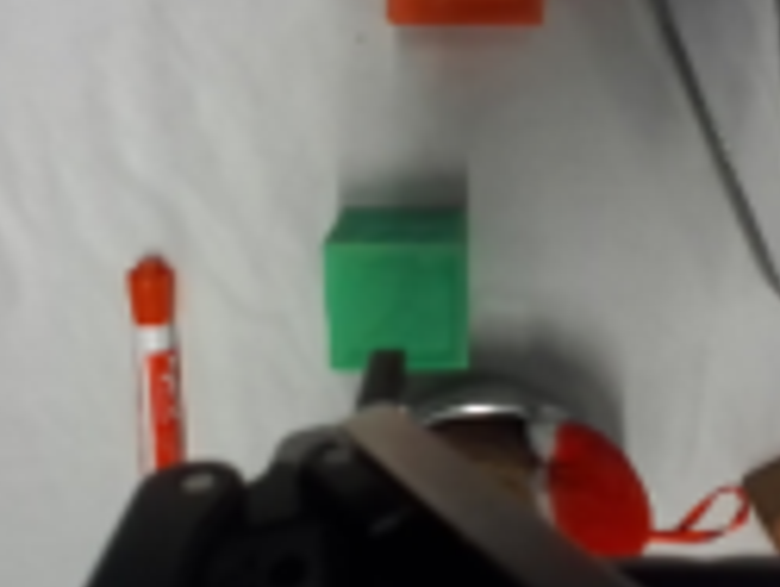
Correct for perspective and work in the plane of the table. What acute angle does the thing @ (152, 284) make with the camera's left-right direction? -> 90°.
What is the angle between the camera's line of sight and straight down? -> 19°.
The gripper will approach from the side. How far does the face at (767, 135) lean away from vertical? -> 90°.
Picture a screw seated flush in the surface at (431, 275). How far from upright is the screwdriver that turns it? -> 1°.
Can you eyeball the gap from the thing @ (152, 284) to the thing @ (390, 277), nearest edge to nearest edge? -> 82mm.
